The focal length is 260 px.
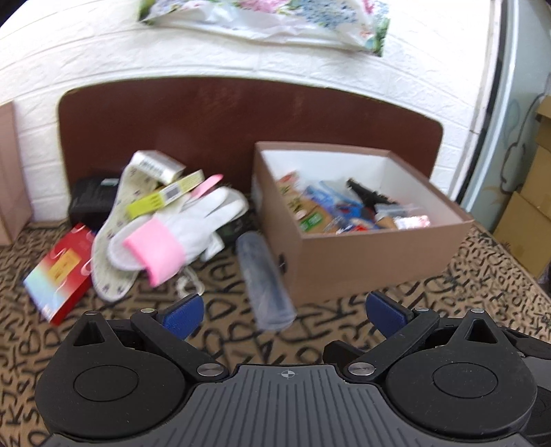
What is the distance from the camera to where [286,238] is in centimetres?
29.3

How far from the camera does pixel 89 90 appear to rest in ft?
0.94

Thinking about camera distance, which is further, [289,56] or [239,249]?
[289,56]

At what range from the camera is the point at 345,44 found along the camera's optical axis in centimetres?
37.5

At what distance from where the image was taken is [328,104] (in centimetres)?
43.7

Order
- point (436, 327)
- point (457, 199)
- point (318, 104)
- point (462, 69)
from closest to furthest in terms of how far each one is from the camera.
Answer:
point (436, 327) → point (318, 104) → point (462, 69) → point (457, 199)

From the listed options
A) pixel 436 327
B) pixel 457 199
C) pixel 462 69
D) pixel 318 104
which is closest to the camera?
pixel 436 327

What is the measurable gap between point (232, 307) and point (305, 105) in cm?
36.4

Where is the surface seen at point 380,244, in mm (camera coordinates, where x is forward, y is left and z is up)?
(281, -109, -13)

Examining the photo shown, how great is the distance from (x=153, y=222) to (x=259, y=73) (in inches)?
12.40

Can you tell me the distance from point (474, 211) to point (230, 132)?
988 mm

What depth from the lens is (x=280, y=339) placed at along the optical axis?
0.894 feet

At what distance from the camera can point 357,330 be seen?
293mm

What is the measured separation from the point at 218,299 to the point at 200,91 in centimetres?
32.8

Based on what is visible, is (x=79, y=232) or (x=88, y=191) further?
(x=88, y=191)

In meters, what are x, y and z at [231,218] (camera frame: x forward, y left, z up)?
(0.365, 0.077, 0.022)

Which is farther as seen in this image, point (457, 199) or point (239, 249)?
point (457, 199)

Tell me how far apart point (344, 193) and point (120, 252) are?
368 millimetres

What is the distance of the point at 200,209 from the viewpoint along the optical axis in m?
0.34

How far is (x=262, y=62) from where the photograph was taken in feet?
1.26

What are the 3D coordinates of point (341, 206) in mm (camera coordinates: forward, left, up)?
(423, -94, 45)

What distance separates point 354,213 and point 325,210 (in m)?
0.08

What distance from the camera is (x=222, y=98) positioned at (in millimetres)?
382
